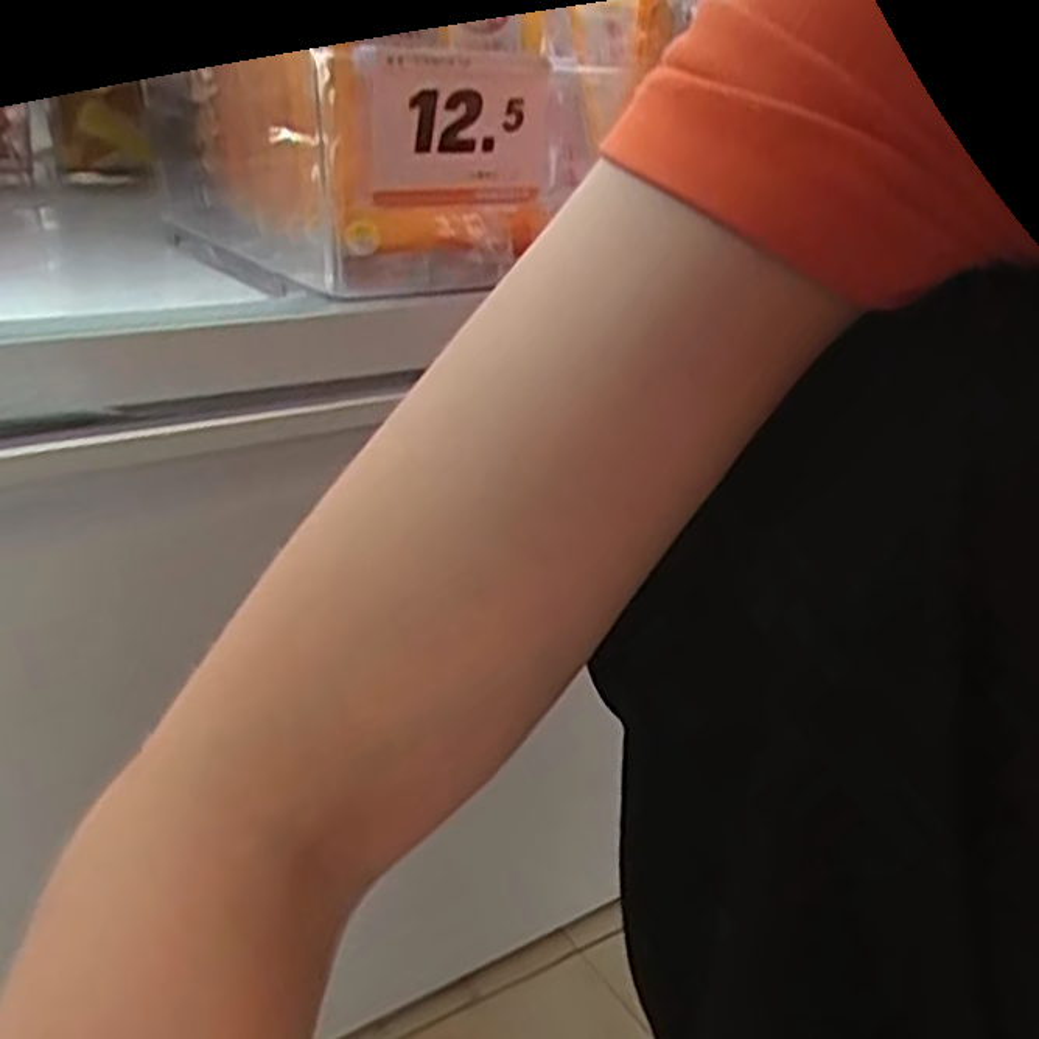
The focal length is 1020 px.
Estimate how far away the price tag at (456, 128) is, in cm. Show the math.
Endpoints: (368, 127), (548, 127)
Real size: about 7.6 cm
Size in pixels = 548 - 368 = 180 px
Distance = focal length * real size / size in pixels = 1020 * 7.6 / 180 = 43.1 cm
